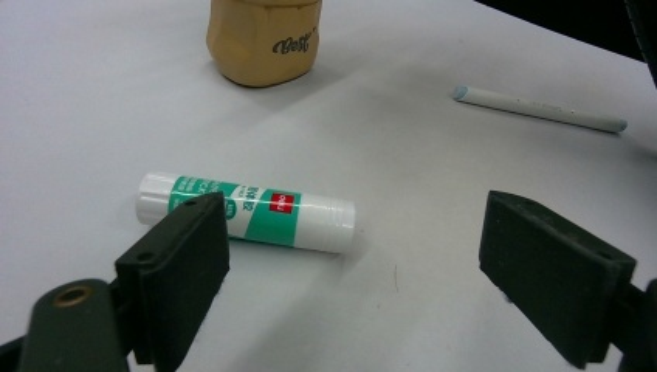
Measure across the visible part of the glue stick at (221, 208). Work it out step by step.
Actual size ≈ 9.5 cm
Opposite edges: (139, 195), (353, 229)
Size in the image = √((353 − 139)² + (229 − 195)²) = 217 px
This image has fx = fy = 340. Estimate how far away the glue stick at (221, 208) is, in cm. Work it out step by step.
Depth = focal length × actual size ÷ size in the image = 340 × 9.5 ÷ 217 = 14.9 cm
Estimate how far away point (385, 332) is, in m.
0.143
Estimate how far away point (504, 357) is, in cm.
14.4
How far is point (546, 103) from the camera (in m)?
0.310
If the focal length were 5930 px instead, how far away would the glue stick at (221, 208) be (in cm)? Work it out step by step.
Depth = focal length × actual size ÷ size in the image = 5930 × 9.5 ÷ 217 = 259.6 cm
